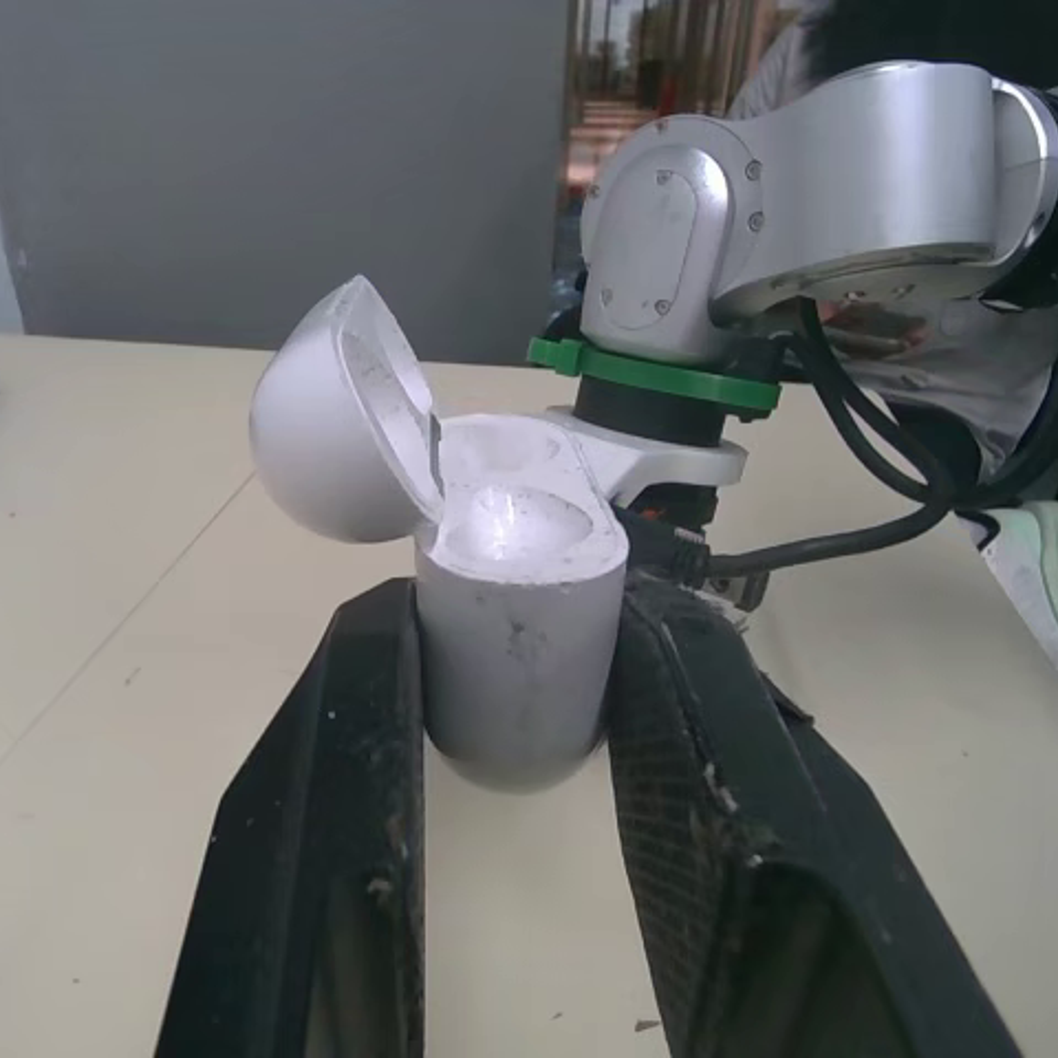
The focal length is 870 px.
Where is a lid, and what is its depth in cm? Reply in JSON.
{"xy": [344, 430], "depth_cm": 8.4}
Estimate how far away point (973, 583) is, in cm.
39.1
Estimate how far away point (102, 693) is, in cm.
33.1
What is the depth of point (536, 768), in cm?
8.4
